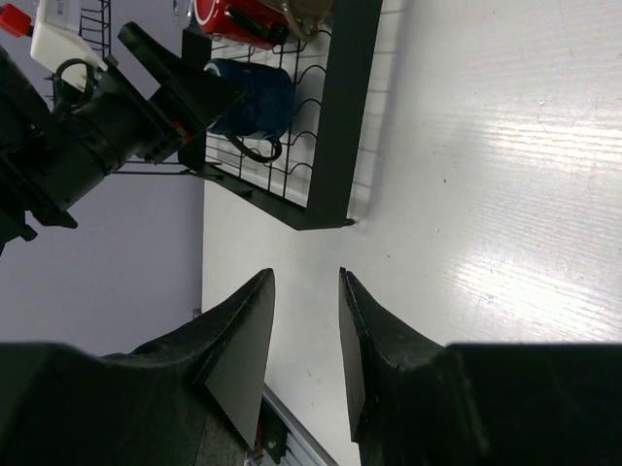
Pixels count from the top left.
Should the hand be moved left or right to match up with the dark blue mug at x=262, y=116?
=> left
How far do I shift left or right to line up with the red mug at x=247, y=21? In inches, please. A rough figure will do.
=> 3 left
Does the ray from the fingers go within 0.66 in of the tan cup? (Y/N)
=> N
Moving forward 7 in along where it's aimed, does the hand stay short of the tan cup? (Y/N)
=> Y
